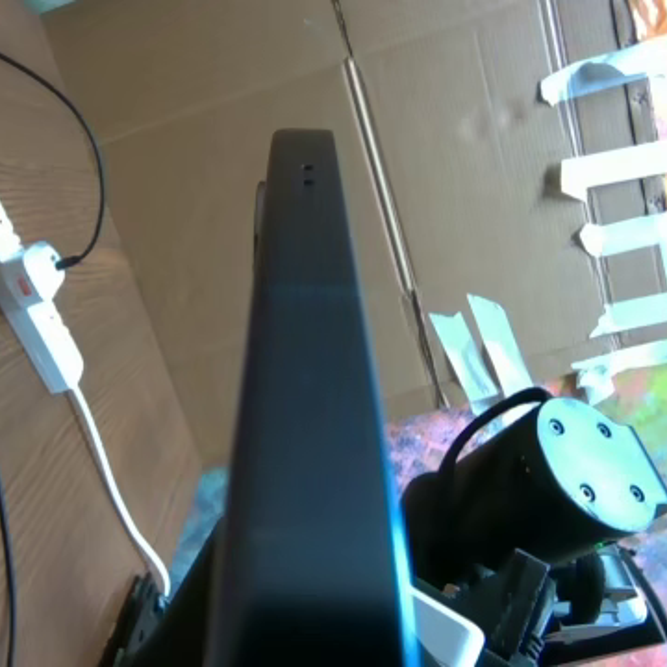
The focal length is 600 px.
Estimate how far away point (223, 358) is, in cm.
105.9
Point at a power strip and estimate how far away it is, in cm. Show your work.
Location: (25, 278)
Opposite edges: (1, 307), (64, 271)
Apparent size = √((64 − 1)² + (307 − 271)²) = 73 px
Physical size ≈ 6.7 cm
Distance from the camera = focal length × physical size / apparent size = 600 × 6.7 / 73 = 55.1 cm
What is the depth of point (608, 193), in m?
0.955
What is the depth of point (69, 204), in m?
0.828
